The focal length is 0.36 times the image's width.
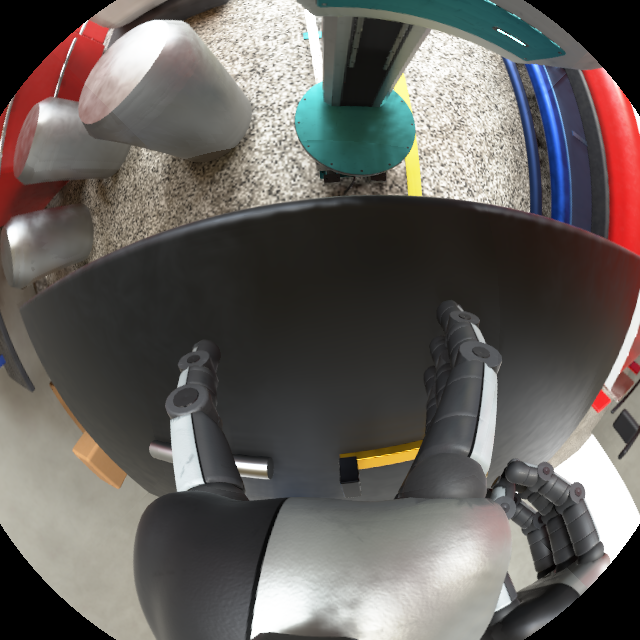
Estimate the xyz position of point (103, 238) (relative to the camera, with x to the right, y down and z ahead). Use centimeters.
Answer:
(-142.1, -53.5, 95.1)

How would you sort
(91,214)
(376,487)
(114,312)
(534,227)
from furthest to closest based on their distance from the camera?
(91,214) > (376,487) > (114,312) > (534,227)

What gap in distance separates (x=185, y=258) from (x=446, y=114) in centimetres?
131.6

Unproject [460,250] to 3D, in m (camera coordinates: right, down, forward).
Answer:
(0.148, -0.073, 0.202)

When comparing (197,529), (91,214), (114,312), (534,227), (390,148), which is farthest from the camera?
(91,214)

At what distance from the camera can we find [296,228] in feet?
0.655

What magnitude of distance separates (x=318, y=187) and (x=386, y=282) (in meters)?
0.878

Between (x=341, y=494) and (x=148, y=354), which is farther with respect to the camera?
(x=341, y=494)

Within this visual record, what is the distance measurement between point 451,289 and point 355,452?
30.3cm

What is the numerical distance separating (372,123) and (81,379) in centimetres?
114.7

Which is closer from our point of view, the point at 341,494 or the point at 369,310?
the point at 369,310

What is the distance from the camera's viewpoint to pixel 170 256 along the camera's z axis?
0.686ft

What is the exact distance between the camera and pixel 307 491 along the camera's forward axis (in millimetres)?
437

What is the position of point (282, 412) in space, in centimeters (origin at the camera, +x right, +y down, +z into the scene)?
(-5.3, 13.2, 30.4)

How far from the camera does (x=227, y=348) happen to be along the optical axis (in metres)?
0.259

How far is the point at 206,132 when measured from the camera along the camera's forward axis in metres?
0.562

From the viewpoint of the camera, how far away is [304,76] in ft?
2.077

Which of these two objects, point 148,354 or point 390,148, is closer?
point 148,354

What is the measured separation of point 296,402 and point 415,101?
131.6cm

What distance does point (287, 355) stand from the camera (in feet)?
0.855

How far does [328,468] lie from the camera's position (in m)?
0.378

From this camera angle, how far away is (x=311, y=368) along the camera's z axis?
26.8 cm

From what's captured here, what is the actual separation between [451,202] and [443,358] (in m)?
0.176
